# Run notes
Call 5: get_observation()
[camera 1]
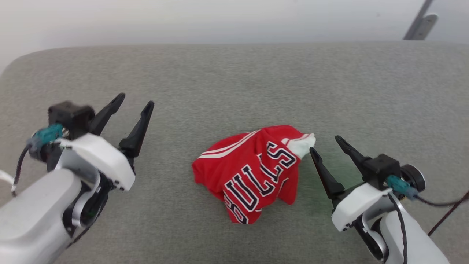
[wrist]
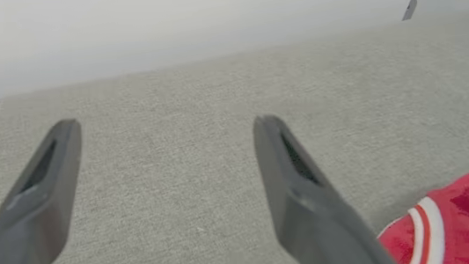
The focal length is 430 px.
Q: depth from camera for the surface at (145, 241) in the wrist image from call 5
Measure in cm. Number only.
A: 28.0
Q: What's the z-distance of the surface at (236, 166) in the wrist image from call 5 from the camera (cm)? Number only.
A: 33.4
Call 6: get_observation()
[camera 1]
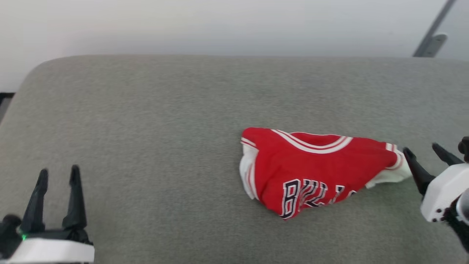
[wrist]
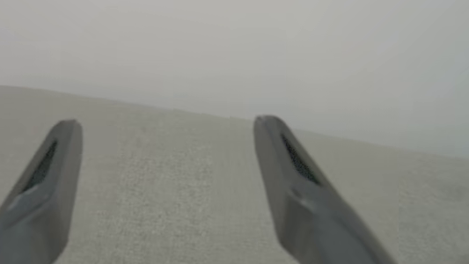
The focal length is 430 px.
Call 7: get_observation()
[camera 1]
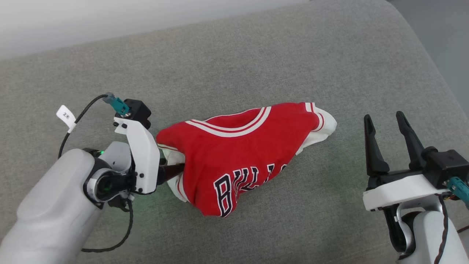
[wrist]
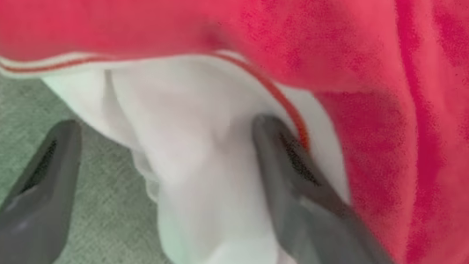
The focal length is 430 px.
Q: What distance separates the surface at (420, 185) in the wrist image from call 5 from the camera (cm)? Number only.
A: 34.4
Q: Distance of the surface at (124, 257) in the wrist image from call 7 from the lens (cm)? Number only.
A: 12.4
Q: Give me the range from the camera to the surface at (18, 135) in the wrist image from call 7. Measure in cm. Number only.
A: 10.1
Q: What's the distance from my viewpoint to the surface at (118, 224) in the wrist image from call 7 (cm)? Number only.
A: 12.0
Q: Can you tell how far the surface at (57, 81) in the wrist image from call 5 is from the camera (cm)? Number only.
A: 52.1
